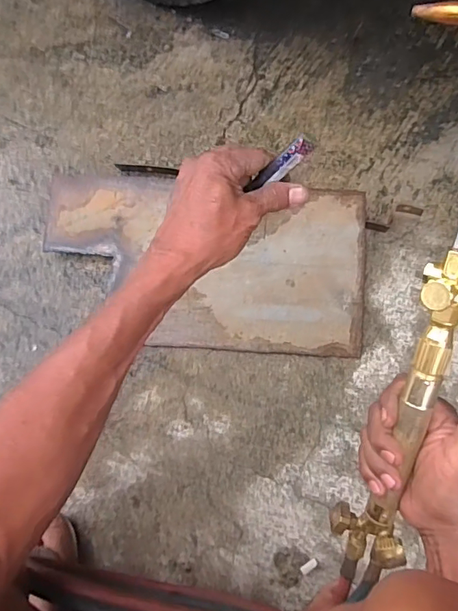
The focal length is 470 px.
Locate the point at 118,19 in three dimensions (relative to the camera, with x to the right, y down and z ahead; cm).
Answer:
(-19.9, -53.9, 90.8)

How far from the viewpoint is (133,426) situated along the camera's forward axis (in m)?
0.682

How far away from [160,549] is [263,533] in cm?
13.6

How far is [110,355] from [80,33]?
0.800 metres

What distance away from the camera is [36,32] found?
2.987 ft

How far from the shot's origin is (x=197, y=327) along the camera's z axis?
2.343 ft

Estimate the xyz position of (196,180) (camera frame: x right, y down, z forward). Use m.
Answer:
(-0.022, -0.098, 0.371)

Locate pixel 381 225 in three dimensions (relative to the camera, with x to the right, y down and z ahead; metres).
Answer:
(0.252, -0.128, 0.739)

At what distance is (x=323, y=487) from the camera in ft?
2.084

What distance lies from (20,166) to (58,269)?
20.7 cm

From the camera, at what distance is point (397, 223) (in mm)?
744

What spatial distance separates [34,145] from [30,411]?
0.656 meters

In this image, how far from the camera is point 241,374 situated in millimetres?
696

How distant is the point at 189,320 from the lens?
717mm

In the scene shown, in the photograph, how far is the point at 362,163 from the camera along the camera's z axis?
31.30 inches

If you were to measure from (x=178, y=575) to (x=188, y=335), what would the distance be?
0.320 meters

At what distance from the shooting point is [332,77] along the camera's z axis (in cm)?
84.5
